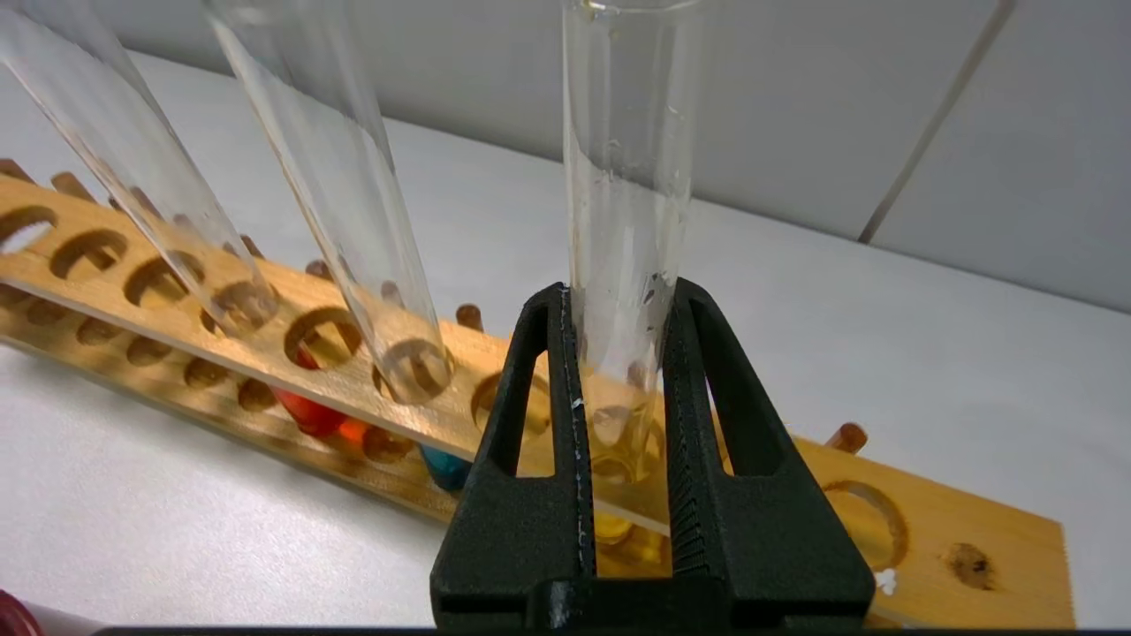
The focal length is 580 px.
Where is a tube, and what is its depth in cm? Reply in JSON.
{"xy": [68, 63], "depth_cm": 10.1}
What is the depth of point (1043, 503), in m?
0.228
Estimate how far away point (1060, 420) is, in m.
0.251
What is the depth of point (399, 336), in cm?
13.3
